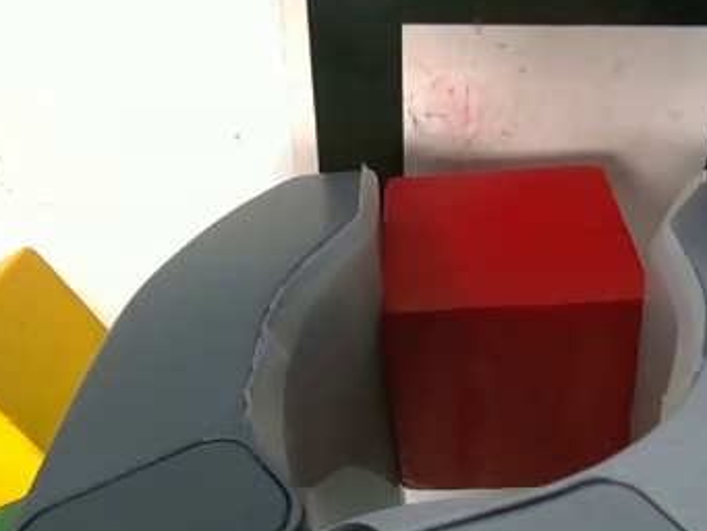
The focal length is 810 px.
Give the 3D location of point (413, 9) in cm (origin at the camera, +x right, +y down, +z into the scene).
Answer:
(1.1, -4.8, 15.1)

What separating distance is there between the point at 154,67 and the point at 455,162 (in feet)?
0.211

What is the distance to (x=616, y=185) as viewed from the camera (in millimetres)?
164

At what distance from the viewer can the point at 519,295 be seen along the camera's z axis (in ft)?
0.391

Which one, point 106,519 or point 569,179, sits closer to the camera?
point 106,519

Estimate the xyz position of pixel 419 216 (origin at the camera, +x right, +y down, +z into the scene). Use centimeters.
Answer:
(1.2, -0.9, 14.1)

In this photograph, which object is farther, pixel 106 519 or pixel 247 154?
pixel 247 154

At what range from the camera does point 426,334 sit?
12.1cm

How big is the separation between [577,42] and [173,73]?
0.080m

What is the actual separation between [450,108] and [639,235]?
4.8 cm

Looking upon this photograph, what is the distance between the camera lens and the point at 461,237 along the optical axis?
0.439 ft

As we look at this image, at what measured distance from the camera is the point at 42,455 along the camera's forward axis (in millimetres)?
173

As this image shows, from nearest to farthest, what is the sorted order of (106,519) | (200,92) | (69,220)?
1. (106,519)
2. (200,92)
3. (69,220)

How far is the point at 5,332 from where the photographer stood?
0.178 m

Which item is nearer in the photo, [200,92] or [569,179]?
[569,179]

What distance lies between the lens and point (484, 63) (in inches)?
6.09

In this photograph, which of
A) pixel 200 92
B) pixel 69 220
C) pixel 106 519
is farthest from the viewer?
pixel 69 220

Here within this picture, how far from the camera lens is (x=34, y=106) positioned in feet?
0.569

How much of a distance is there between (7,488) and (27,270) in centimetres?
4.9

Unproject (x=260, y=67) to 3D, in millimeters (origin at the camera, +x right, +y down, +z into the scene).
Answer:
(-18, -39, 162)

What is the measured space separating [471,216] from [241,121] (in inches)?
2.24

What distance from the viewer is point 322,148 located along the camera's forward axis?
16.9cm
